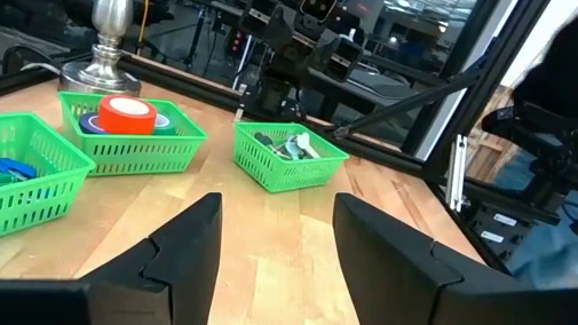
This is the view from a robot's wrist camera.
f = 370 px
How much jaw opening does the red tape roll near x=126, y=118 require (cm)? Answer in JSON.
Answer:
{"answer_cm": 6.0}
